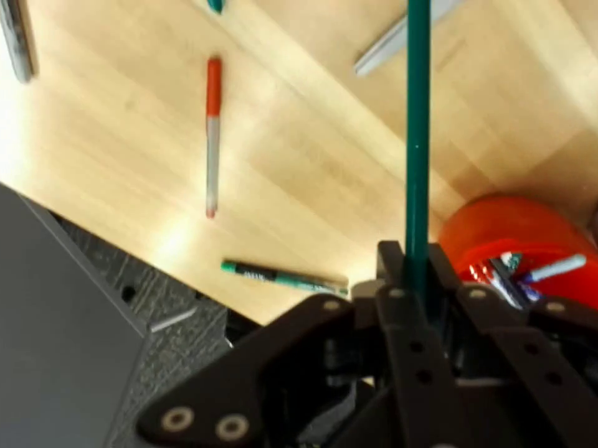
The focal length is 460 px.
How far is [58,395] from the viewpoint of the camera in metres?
1.547

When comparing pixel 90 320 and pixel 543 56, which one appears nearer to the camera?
pixel 543 56

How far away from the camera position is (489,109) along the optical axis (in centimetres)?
32.2

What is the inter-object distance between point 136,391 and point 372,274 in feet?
10.212

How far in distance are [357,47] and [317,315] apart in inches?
9.40

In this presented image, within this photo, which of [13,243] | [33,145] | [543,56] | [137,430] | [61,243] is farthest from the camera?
[61,243]

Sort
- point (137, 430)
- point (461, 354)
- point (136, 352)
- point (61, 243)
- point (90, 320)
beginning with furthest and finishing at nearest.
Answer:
1. point (136, 352)
2. point (90, 320)
3. point (61, 243)
4. point (461, 354)
5. point (137, 430)

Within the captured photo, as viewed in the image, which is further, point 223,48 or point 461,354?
point 223,48

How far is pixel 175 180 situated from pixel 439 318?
0.313 meters

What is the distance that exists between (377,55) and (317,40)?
41mm

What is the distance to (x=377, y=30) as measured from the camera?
0.294 m

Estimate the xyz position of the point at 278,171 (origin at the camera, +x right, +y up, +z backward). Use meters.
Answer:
(-0.017, 0.044, -0.384)

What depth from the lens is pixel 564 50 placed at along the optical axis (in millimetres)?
287

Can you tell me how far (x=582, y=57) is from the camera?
288mm

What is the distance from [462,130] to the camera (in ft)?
1.104

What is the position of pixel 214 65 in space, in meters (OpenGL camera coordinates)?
(-0.058, 0.110, -0.320)

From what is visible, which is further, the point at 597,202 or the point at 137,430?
the point at 597,202

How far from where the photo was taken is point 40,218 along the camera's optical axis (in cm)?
147.0

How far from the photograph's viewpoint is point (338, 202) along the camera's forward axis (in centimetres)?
40.1

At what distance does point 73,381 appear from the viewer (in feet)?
5.361

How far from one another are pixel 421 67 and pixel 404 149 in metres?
0.229

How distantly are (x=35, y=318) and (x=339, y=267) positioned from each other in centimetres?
130.7

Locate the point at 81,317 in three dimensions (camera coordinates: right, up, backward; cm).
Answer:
(-77.0, -33.5, -168.7)
